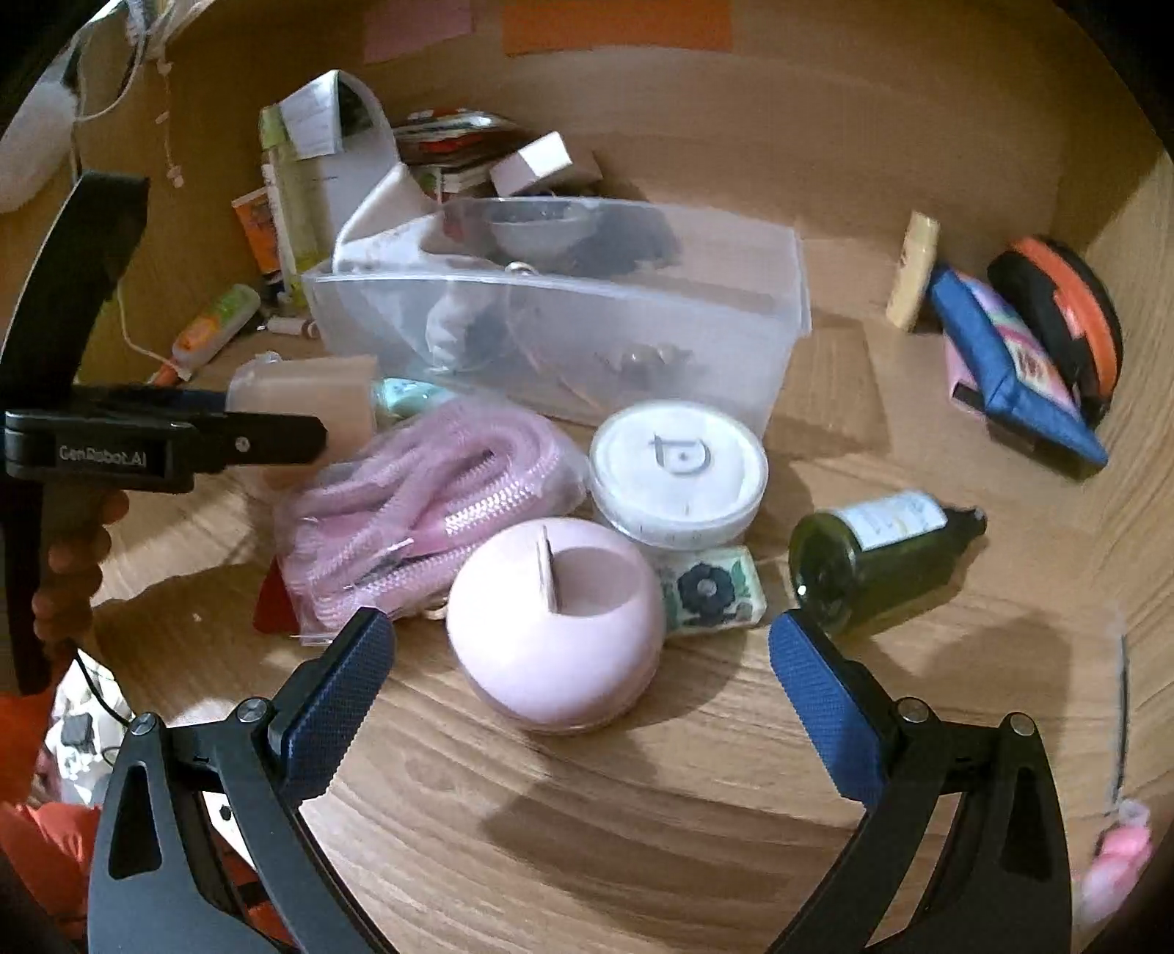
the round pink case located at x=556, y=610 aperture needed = 2 in.
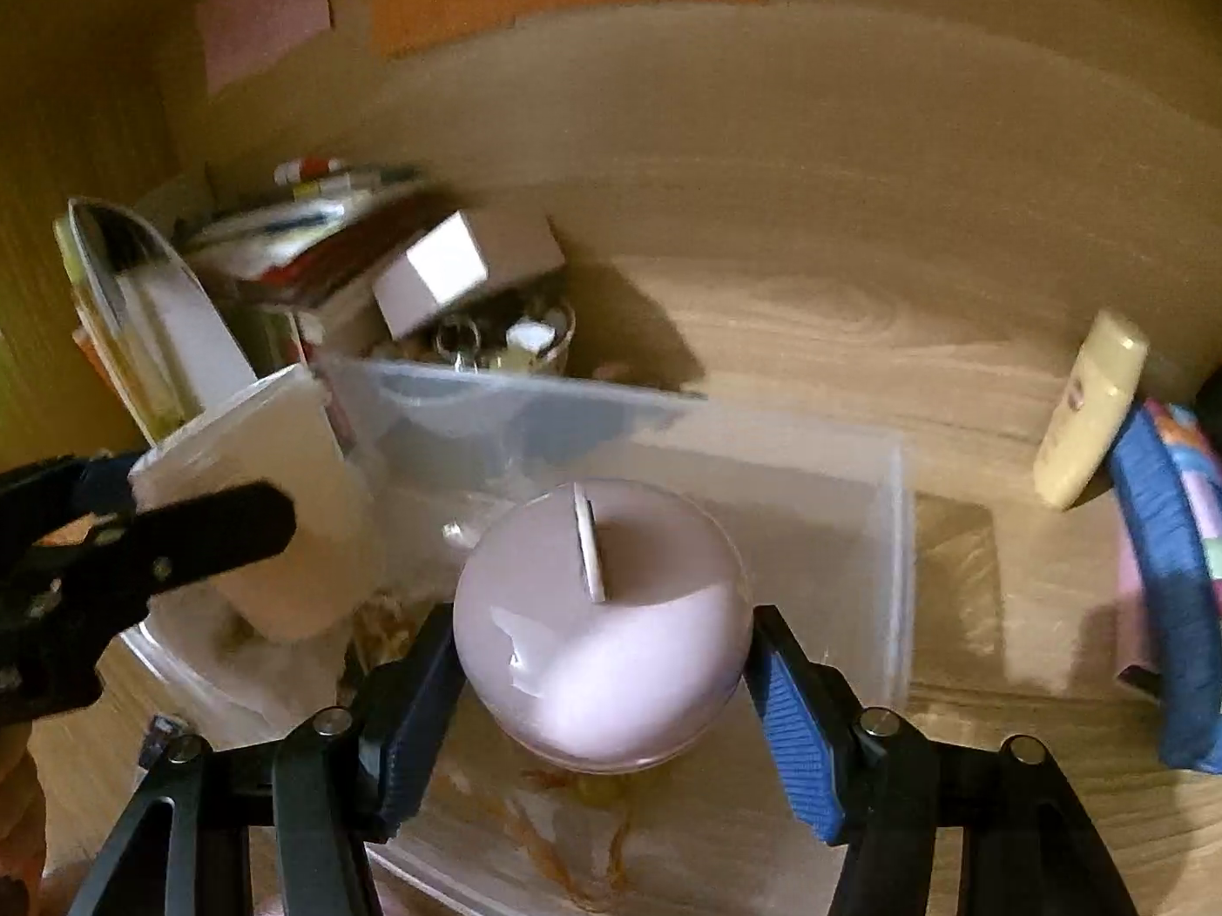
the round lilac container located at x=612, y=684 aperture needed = 2 in.
